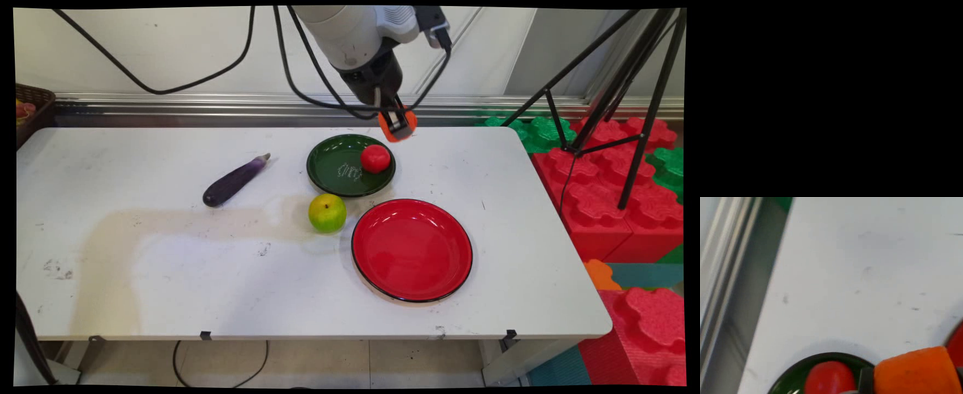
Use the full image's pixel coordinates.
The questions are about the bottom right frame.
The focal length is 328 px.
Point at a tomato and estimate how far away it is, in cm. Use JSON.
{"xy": [828, 380], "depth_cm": 40.8}
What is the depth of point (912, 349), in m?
0.458
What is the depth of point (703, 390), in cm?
59.9
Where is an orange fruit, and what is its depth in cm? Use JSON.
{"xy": [919, 392], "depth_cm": 15.4}
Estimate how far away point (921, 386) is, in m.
0.155
